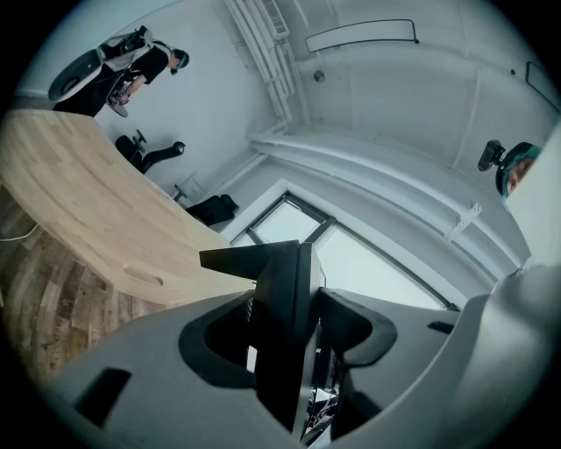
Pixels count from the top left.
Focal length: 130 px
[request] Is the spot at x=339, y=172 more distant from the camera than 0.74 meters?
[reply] yes
